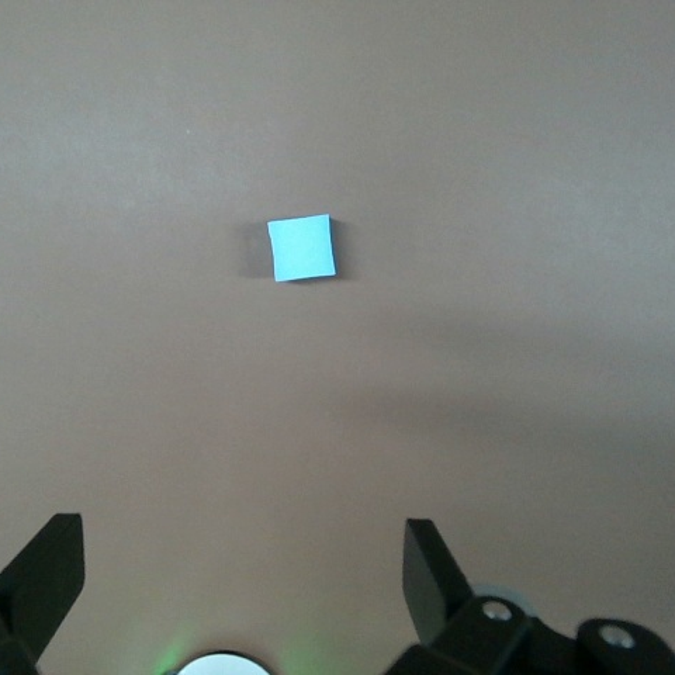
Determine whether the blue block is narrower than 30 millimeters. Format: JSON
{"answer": false}
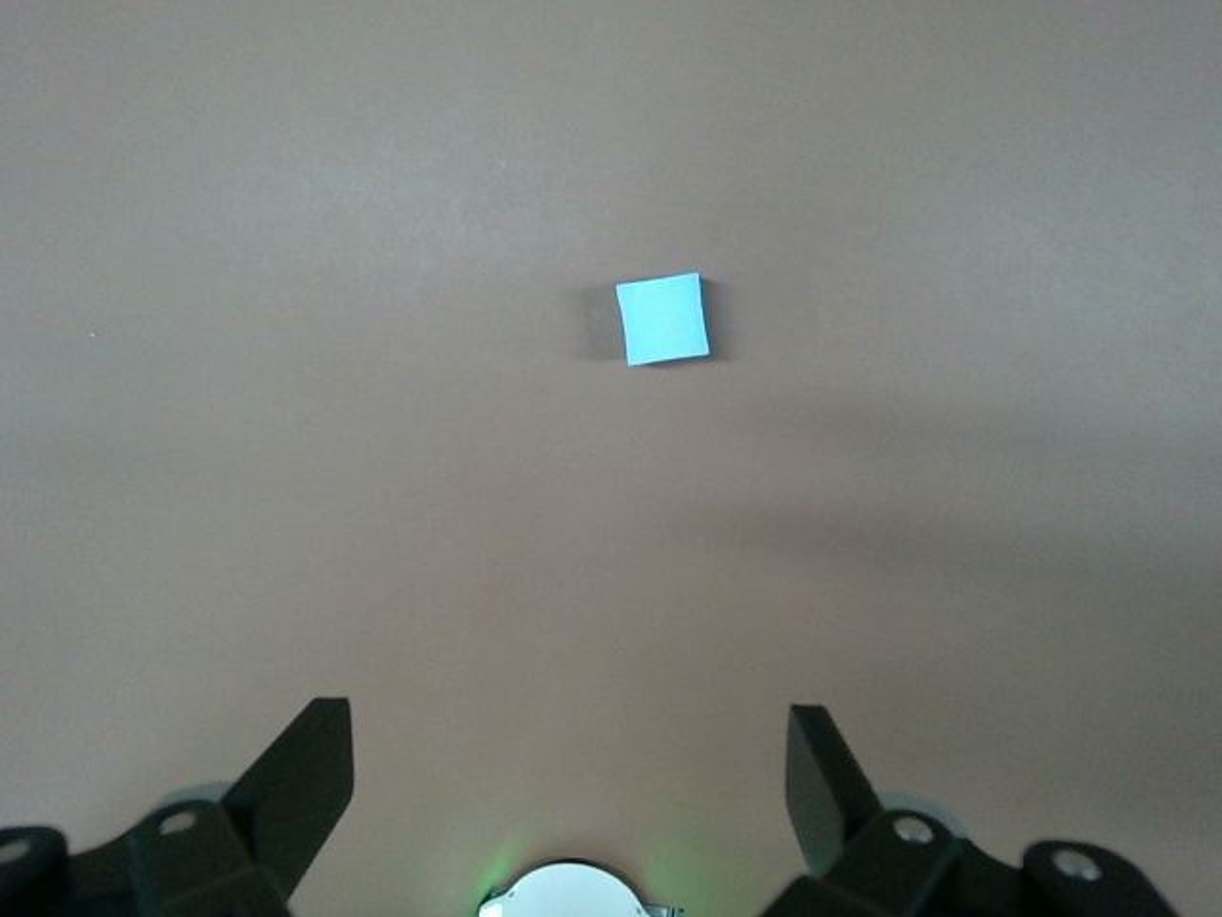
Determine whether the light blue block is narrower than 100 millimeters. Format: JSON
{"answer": true}
